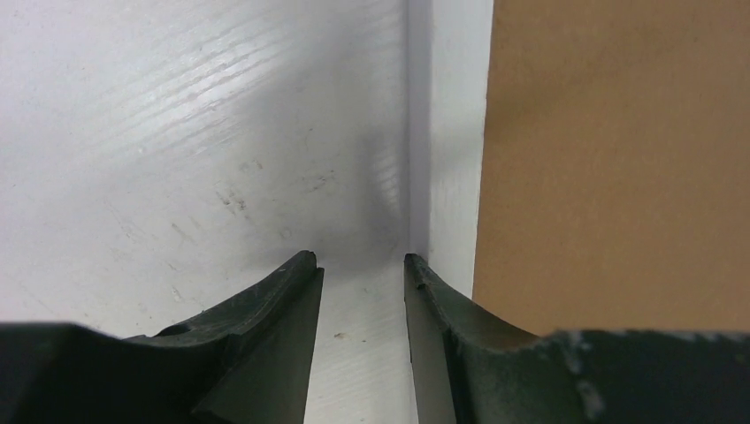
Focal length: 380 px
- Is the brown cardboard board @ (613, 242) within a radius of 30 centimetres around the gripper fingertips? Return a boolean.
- true
